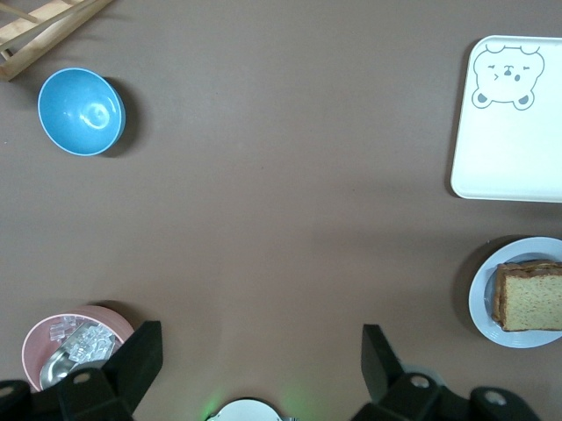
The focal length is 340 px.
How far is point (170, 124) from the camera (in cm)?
58.5
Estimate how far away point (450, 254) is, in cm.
62.9
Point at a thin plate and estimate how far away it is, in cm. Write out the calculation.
Pixel: (507, 151)
Opposite edges: (506, 199), (512, 37)
Size in the image = √((512 − 506)² + (199 − 37)²) = 162 px
Actual size ≈ 26.7 cm
Distance = focal length × actual size / size in the image = 340 × 26.7 / 162 = 56.0 cm
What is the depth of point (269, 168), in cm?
59.9
